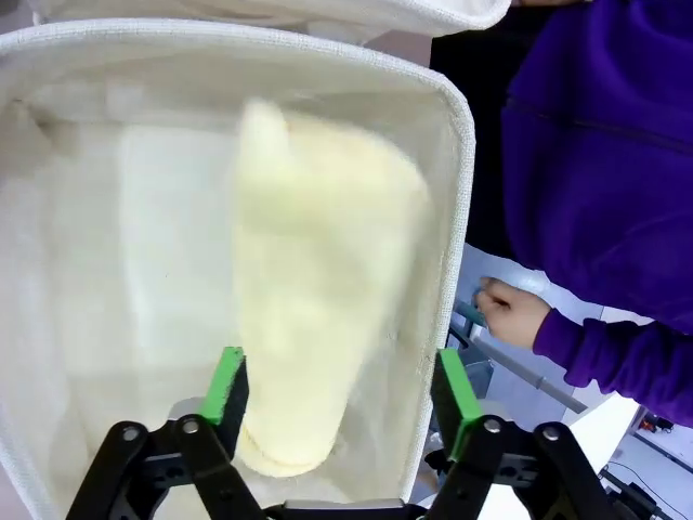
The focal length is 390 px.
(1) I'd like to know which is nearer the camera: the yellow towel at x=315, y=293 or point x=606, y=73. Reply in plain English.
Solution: Of the yellow towel at x=315, y=293 and point x=606, y=73, the camera is closer to the yellow towel at x=315, y=293.
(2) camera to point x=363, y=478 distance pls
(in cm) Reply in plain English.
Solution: From the lens, point x=363, y=478 is about 26.1 cm away.
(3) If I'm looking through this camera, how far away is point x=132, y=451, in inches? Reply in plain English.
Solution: Point x=132, y=451 lies at roughly 3.1 in from the camera.
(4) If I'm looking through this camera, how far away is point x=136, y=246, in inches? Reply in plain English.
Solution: Measured from the camera, point x=136, y=246 is 8.6 in away.
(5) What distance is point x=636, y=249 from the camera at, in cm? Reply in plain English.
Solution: Point x=636, y=249 has a depth from the camera of 29.3 cm.
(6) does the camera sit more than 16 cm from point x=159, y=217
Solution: yes
